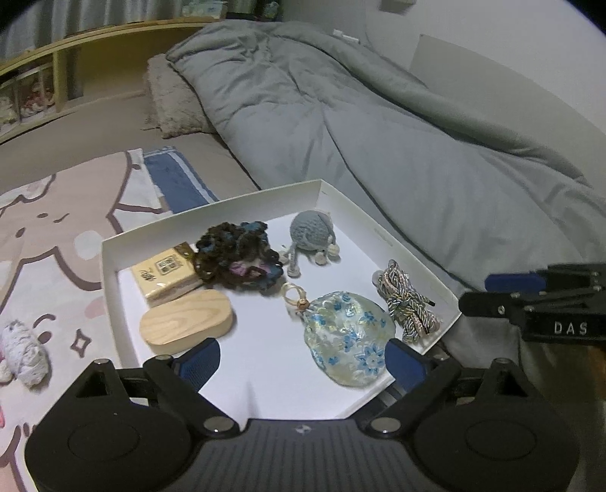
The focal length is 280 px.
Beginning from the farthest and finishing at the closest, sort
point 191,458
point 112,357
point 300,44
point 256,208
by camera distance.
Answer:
point 300,44 > point 256,208 > point 112,357 > point 191,458

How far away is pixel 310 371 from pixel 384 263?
176 millimetres

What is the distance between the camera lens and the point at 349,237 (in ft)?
1.29

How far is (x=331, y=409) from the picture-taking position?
0.23 m

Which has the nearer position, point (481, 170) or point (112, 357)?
point (112, 357)

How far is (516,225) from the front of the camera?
0.28 m

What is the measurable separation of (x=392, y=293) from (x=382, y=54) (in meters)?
0.92

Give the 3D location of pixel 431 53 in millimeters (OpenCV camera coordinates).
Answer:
(391, -683, 592)

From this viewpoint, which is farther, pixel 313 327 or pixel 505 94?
pixel 505 94

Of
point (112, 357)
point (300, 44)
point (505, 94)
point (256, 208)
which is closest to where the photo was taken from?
point (112, 357)

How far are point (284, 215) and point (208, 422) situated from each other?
0.36m

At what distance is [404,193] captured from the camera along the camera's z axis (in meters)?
0.34

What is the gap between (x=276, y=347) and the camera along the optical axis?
266mm

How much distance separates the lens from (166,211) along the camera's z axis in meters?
0.36

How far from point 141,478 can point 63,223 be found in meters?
0.46

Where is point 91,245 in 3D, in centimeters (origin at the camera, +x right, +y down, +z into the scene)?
(-28.5, -4.3, 30.4)

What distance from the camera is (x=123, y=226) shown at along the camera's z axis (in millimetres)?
335

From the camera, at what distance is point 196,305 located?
0.834ft

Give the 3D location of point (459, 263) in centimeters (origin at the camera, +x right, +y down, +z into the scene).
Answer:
(18.1, -1.6, 29.0)

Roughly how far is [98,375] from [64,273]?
306mm

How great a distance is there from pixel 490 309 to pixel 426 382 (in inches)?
4.98

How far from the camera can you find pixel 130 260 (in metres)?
0.29

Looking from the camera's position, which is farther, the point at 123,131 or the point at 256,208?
the point at 123,131
